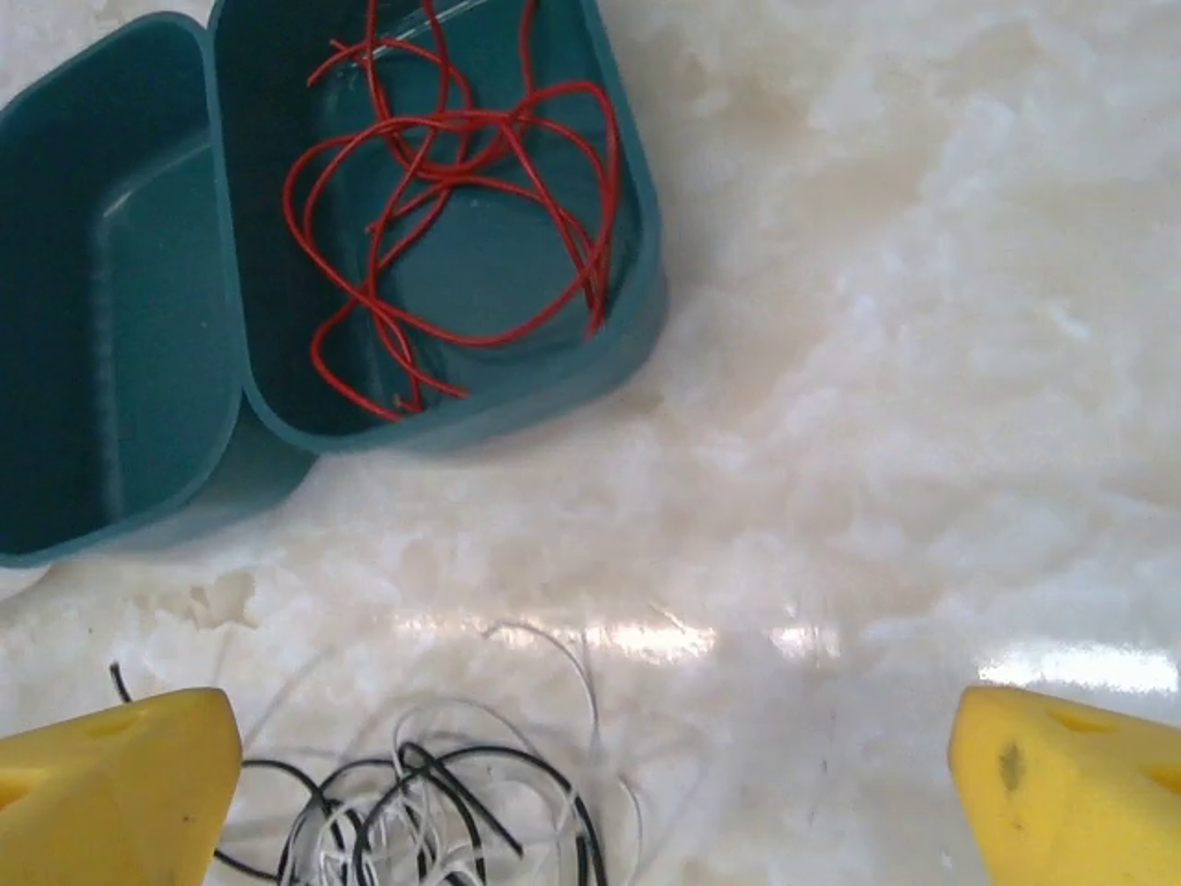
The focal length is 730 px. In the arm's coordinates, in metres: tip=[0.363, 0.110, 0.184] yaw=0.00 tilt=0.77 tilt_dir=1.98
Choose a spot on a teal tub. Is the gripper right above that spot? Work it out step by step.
Teal tub: pixel (637, 314)
Spot straight below the gripper: (773, 663)
Gap right in the picture ≈ -0.026 m
Gap up in the picture ≈ 0.106 m
Picture right, in the arm's axes = (cos(yaw), sin(yaw)) = (cos(0.00), sin(0.00)) = (1.000, 0.000)
Picture up, in the arm's axes = (-sin(yaw), cos(yaw)) = (0.000, 1.000)
Move = gap right × picture right + gap up × picture up = -0.026 × (1.000, 0.000) + 0.106 × (0.000, 1.000) = (-0.026, 0.106) m
New position = tip + move = (0.363, 0.110) + (-0.026, 0.106) = (0.337, 0.216) m
Length of the move = √((-0.026)² + 0.106²) = 0.109 m
Lined up (within 0.02 m)? 0.109 ≥ 0.02, so no
